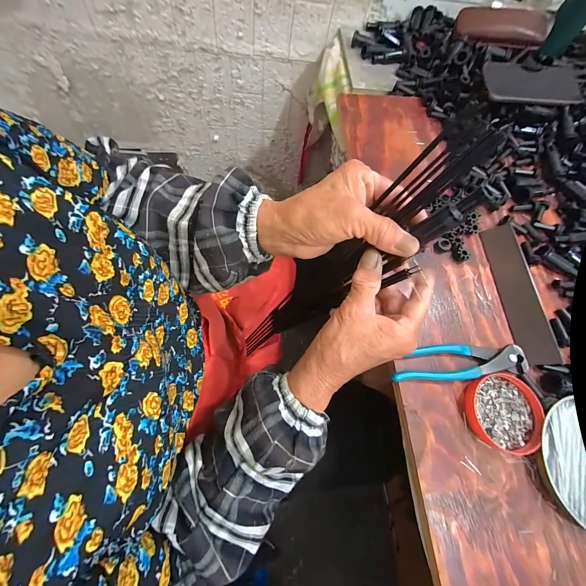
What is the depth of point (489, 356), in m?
0.31
